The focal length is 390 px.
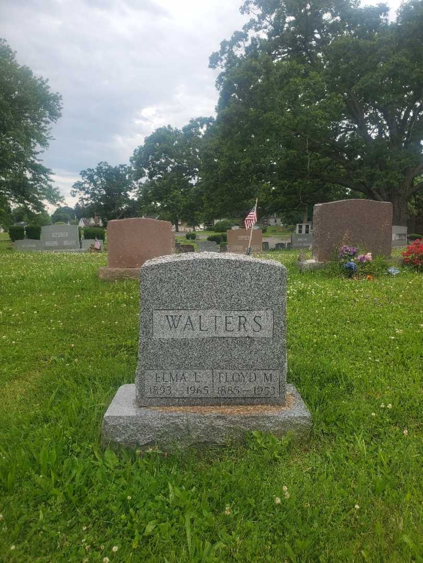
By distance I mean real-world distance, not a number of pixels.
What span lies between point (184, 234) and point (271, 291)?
5220 cm

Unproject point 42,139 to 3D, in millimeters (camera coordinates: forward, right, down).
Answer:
(27359, -11912, -9966)

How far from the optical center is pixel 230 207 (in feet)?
86.4

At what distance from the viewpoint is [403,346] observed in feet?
14.2

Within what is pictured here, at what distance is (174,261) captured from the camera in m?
2.94

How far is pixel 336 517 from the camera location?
2262mm

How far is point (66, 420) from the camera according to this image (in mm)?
3150

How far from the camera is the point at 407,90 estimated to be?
19.5 metres

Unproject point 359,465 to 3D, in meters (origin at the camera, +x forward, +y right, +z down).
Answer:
(2.66, 1.01, 1.26)

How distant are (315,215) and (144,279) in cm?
785

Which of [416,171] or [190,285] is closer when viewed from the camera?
[190,285]

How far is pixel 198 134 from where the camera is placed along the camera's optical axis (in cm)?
4497

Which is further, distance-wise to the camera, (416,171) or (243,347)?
(416,171)

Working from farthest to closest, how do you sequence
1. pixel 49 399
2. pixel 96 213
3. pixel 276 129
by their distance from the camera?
pixel 96 213 → pixel 276 129 → pixel 49 399

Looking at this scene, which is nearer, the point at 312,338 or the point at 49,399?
the point at 49,399

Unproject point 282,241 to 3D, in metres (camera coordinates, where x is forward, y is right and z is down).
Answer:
(31.89, 5.84, -3.27)

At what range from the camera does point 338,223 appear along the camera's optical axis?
973 centimetres

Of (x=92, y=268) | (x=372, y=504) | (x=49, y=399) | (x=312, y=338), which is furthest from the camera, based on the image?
(x=92, y=268)

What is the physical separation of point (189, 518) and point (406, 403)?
207 cm

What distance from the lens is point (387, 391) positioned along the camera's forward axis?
136 inches

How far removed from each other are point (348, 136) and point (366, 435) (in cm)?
2360

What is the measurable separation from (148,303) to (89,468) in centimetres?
120

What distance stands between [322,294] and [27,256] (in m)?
12.1
